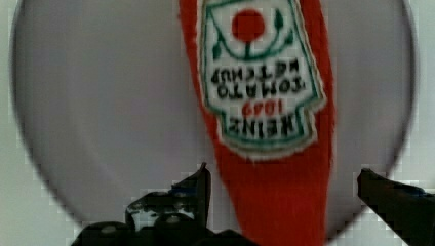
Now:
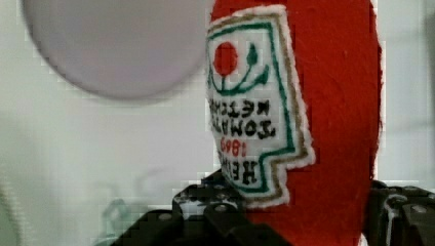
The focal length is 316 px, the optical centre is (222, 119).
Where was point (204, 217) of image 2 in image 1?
on the gripper
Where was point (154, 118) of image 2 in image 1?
out of view
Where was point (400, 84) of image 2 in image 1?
out of view
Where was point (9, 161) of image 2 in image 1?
out of view
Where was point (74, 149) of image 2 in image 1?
out of view
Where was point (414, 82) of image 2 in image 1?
out of view
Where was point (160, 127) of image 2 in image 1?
out of view
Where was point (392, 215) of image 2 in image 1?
on the gripper
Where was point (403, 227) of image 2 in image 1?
on the gripper
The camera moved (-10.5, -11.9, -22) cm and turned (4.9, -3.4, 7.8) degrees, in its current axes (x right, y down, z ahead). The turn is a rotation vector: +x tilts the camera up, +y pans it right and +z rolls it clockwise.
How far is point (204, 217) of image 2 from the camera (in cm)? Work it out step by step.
Same point in image 1: it moves with the camera, so can't triangulate
Depth ≈ 10.7 cm
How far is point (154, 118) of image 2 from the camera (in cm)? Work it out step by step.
Same point in image 1: out of view, so can't triangulate
Depth ≈ 40.4 cm
